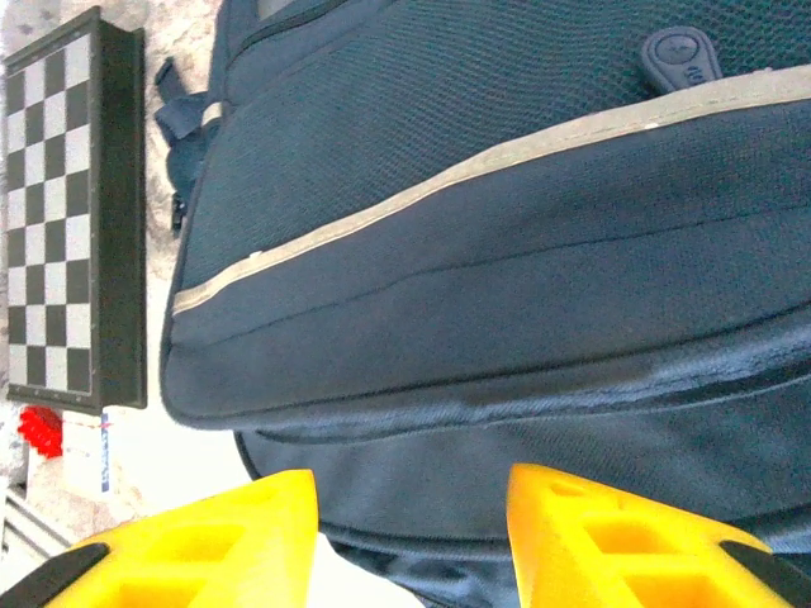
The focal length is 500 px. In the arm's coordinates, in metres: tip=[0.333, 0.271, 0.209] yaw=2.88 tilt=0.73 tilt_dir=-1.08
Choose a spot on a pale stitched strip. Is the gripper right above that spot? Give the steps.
Pale stitched strip: at (767, 88)
Where the gripper would land: (512, 439)
Offset right in the picture ~ 0.062 m
Offset up in the picture ~ 0.077 m
Picture right, in the arm's axes = (cos(yaw), sin(yaw)) = (cos(2.88), sin(2.88)) = (-0.966, 0.259)
Picture up, in the arm's axes = (-sin(yaw), cos(yaw)) = (-0.259, -0.966)
Move = offset right * picture right + offset up * picture up = 0.062 * (-0.966, 0.259) + 0.077 * (-0.259, -0.966) = (-0.080, -0.058) m
Target = tip + move = (0.333, 0.271) + (-0.080, -0.058) = (0.253, 0.213) m
Length of the move = sqrt((-0.080)**2 + (-0.058)**2) = 0.099 m
Lined up (within 0.02 m)? 0.099 >= 0.02, so no
